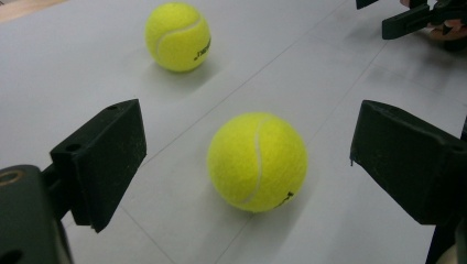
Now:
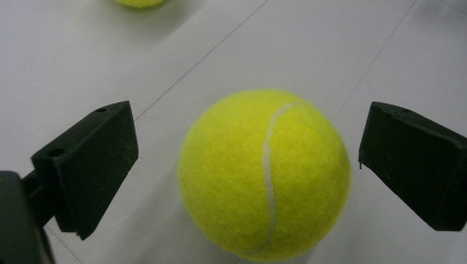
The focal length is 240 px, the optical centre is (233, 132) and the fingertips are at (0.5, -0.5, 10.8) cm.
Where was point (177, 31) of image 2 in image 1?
[202, 87]
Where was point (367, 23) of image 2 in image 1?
[333, 81]
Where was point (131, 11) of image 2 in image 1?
[173, 74]
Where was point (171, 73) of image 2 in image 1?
[197, 112]
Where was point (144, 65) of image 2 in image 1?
[179, 107]
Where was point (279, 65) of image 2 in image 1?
[272, 107]
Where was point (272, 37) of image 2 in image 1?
[267, 90]
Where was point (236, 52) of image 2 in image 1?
[242, 99]
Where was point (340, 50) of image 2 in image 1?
[314, 97]
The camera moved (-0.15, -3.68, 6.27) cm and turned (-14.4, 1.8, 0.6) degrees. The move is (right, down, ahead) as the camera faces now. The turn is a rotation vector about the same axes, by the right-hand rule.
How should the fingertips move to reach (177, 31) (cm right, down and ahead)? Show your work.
Same point in image 1: (202, 87)
Lens distortion: small, but there's too little parallax to triangulate reliably
Estimated depth ≈ 16.5 cm
Right of the camera = (x − centre x) × depth / focal length = (177 − 233) × 16.5 / 240 = -3.9 cm
Down from the camera = (y − centre y) × depth / focal length = (31 − 132) × 16.5 / 240 = -6.9 cm
From the fingertips = (right, down, depth) − fingertips = (-3.9, -6.9, 16.5) − (0.5, -0.5, 10.8) = (-4.4, -6.4, 5.7) cm
Would closing now pinch that exact spot? no
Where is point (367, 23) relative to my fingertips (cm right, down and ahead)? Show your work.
Same point in image 1: (333, 81)
Lens distortion: small
Without the rotation = (333, 81) rotated by (14.4, -1.8, -0.6) degrees = (332, 13)
Disparity in x = 332 − 367 = -35 px
Pixels from centre = 332 − 233 = 99 px
Depth = (focal length × move right − pixels from centre × move ahead) / disparity = (240 × (-0.15) − 99 × 6.27) / (-35) = (-36 − 620.73) / (-35) = -656.73 / (-35) = 18.8 cm
Right of the camera = (x − centre x) × depth / focal length = (367 − 233) × 18.8 / 240 = 10.5 cm
Down from the camera = (y − centre y) × depth / focal length = (23 − 132) × 18.8 / 240 = -8.5 cm
From the fingertips = (right, down, depth) − fingertips = (10.5, -8.5, 18.8) − (0.5, -0.5, 10.8) = (10.0, -8.0, 8.0) cm
Would closing now pinch that exact spot? no
